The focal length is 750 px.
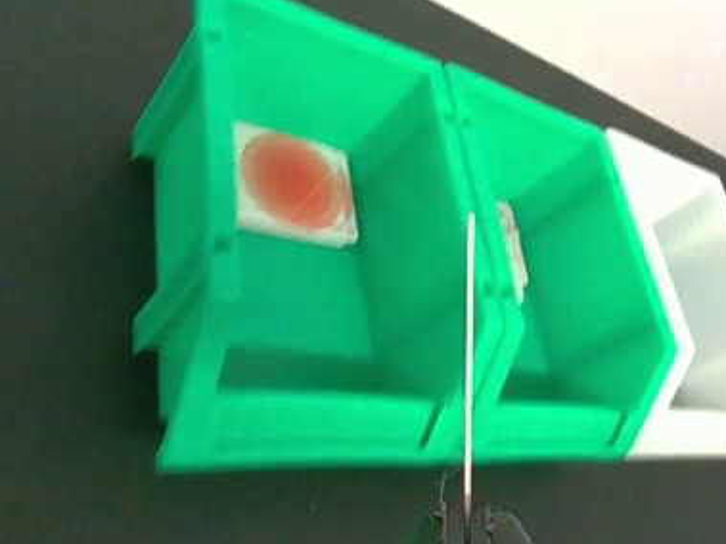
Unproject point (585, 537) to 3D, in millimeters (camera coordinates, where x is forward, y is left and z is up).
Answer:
(374, -115, -138)

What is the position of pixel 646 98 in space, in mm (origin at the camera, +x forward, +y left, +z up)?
(655, -255, 157)

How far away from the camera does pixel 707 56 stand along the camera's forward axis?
0.614 m

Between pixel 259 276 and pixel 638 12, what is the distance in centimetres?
40.4

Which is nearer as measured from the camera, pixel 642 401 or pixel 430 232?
pixel 430 232

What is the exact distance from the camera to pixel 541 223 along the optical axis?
1.471 ft

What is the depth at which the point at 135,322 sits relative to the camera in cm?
30.0

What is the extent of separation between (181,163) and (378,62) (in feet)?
0.352

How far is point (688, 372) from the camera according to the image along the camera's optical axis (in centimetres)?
46.9

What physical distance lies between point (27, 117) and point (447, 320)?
191mm

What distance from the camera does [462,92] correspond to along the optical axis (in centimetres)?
36.6

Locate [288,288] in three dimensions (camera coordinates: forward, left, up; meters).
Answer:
(0.350, 0.033, -0.008)

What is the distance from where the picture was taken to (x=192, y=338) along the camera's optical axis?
0.251 m

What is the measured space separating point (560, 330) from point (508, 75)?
230mm

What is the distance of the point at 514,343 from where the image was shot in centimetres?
30.1

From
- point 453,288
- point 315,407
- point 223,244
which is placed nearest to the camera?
point 223,244

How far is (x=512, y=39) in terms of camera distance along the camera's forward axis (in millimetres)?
593

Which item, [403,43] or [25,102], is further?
[403,43]

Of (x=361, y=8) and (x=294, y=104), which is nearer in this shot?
(x=294, y=104)

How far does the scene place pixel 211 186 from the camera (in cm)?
25.6

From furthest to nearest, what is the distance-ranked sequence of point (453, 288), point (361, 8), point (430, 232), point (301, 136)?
point (361, 8), point (301, 136), point (430, 232), point (453, 288)

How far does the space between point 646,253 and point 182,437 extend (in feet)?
0.848

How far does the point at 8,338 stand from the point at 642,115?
56.7 centimetres
